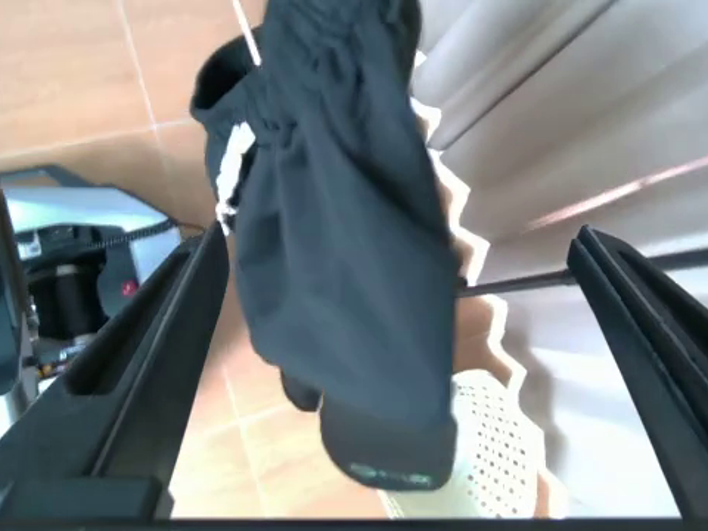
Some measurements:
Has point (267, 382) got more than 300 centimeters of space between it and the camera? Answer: nope
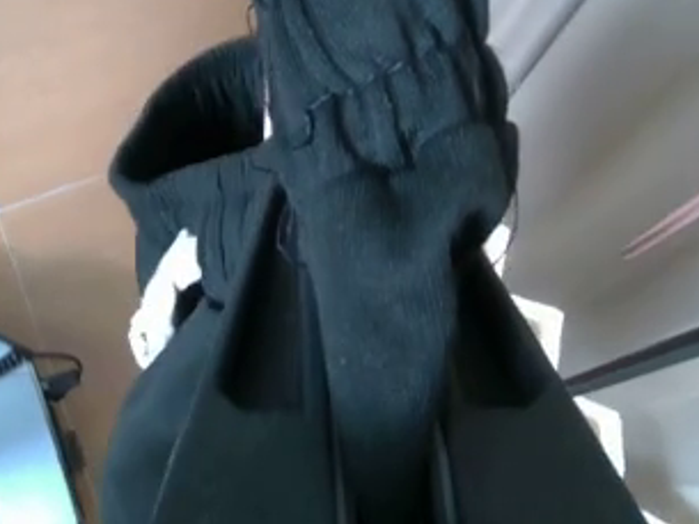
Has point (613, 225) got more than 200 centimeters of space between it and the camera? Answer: nope
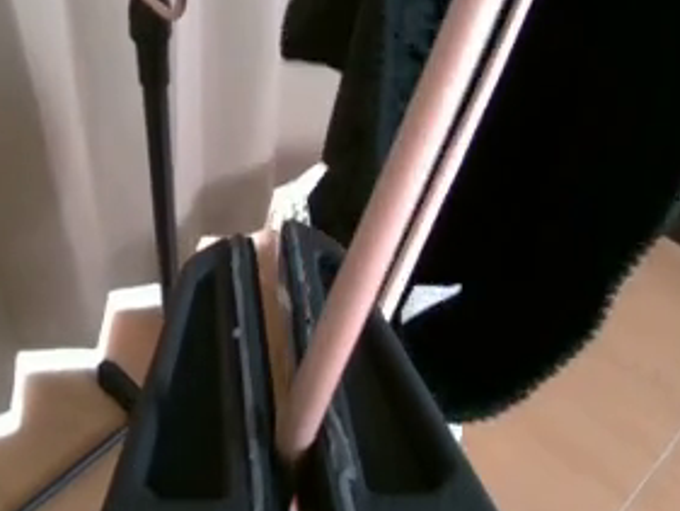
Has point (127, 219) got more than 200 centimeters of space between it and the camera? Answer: nope
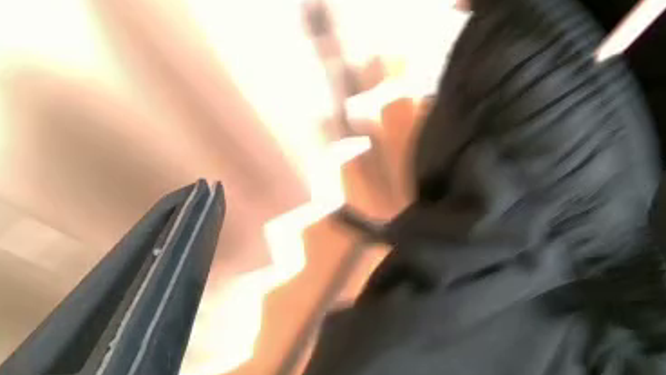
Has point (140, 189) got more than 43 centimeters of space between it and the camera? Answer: yep
